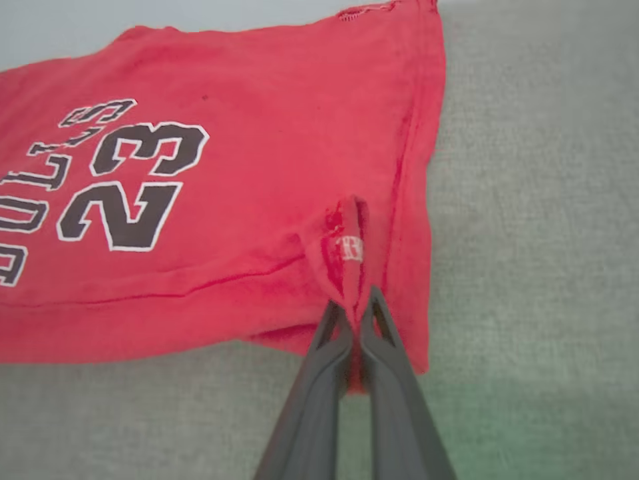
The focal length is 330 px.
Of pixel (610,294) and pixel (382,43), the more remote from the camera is pixel (382,43).
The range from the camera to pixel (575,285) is 5.5 in.
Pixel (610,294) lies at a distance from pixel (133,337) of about 8.4 in.
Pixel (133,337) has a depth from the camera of 6.0 in.
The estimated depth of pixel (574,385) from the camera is 4.9 in.
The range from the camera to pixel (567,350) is 5.1 in.
